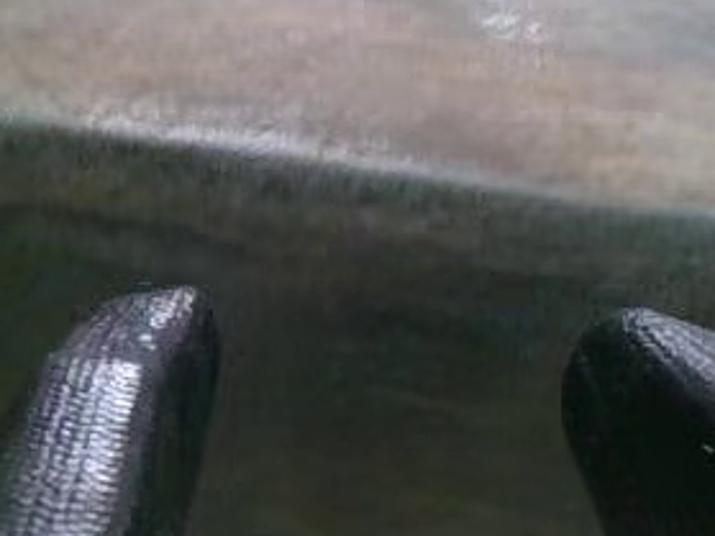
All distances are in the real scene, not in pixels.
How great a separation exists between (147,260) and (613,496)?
0.206ft

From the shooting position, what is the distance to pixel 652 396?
0.085m

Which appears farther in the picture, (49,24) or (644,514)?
(49,24)

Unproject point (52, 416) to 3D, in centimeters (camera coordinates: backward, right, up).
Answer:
(-7.1, -2.1, -1.0)

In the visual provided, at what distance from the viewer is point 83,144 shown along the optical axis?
0.118 m

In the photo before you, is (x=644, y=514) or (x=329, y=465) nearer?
(x=644, y=514)

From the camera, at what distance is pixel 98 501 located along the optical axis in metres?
0.065

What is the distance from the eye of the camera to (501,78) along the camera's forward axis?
0.136 m

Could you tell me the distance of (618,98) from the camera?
5.31 inches

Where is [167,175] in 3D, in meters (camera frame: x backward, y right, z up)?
(-0.119, -0.022, 0.011)

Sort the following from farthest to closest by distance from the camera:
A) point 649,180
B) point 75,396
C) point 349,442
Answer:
point 349,442
point 649,180
point 75,396

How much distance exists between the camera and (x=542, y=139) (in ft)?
0.407

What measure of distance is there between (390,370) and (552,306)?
2.2cm

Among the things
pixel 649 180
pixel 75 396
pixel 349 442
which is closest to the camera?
pixel 75 396

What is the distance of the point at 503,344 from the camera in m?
0.127

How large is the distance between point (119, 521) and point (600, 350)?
50 mm

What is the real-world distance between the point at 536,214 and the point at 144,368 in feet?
0.175

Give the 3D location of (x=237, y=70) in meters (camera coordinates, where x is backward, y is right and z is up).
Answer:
(-0.131, -0.015, 0.025)

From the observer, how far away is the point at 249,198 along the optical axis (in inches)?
4.69

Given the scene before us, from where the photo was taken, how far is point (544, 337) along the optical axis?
12.5 cm

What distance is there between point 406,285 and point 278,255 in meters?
0.016

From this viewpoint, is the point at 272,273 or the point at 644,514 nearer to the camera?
the point at 644,514
